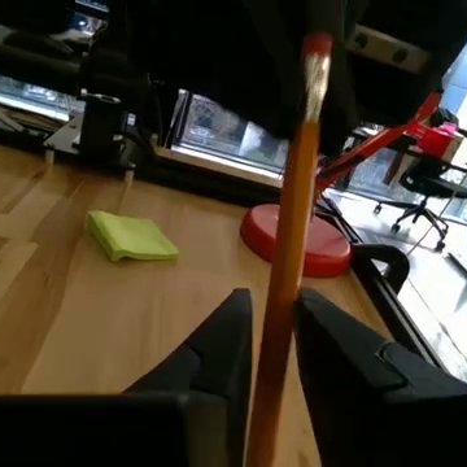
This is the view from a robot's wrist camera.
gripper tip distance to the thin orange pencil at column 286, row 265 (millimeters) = 13
